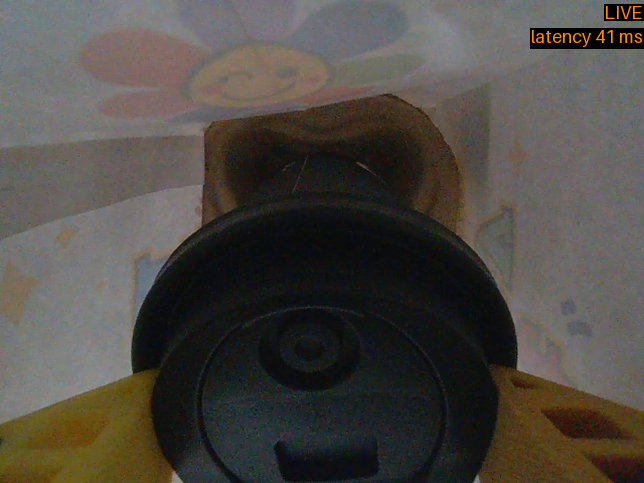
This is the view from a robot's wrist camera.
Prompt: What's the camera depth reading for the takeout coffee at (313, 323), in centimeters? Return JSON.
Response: {"answer_cm": 6.9}

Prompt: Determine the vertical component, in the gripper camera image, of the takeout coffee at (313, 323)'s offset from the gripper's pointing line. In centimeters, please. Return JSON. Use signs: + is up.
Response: {"up_cm": 2.9}

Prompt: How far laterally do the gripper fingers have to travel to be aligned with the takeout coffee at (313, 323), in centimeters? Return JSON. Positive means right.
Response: {"right_cm": -0.2}

